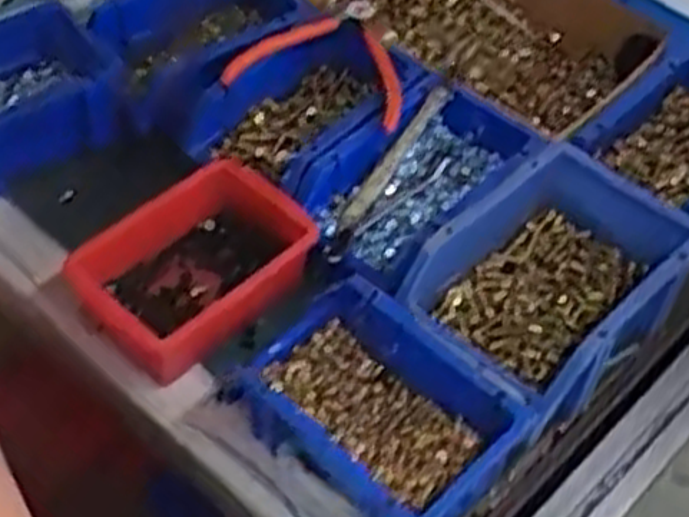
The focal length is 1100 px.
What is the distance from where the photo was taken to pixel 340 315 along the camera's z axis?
0.683 metres

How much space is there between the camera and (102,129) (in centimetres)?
80.6

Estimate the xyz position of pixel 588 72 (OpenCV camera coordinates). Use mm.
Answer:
(191, -146, 884)

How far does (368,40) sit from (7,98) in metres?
0.272

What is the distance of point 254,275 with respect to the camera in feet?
2.398

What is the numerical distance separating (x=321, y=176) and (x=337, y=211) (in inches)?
1.07

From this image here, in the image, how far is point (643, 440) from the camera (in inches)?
27.90

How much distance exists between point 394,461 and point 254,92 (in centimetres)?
31.3

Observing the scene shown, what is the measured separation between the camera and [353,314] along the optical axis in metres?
0.674

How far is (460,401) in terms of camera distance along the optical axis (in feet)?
2.094

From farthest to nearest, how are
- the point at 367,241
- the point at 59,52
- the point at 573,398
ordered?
1. the point at 59,52
2. the point at 367,241
3. the point at 573,398

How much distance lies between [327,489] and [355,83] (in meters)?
0.318

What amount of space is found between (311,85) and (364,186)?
0.131 meters

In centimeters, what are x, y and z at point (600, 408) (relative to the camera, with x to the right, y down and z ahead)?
(16.5, 9.7, 72.3)

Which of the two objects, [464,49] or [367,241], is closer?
[367,241]

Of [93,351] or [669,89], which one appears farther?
[669,89]

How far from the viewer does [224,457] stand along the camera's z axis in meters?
0.655

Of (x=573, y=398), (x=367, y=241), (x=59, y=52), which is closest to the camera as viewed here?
(x=573, y=398)

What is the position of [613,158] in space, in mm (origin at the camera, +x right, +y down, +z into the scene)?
(189, -70, 790)

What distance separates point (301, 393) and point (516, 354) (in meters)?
0.140

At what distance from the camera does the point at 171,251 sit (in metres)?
0.751

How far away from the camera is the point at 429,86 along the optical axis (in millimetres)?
806
